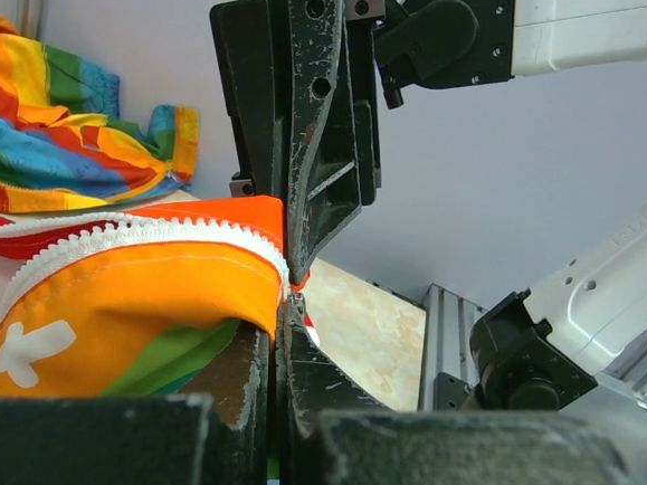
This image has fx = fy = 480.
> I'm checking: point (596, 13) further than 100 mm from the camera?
yes
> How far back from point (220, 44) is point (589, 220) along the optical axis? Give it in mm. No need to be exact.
463 mm
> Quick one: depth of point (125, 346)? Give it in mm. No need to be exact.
110 mm
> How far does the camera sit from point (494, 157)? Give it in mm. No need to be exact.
662 mm
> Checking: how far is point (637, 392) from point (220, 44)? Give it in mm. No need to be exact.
736 mm
